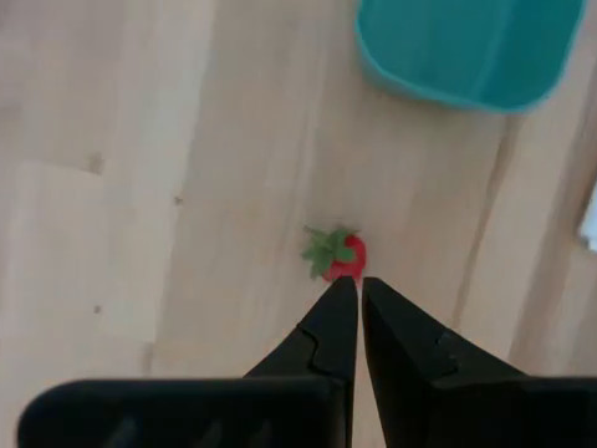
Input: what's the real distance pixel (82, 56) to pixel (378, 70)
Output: 6.5 in
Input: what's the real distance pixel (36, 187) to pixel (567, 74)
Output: 12.7 in
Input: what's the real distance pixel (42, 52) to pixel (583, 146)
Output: 12.7 in
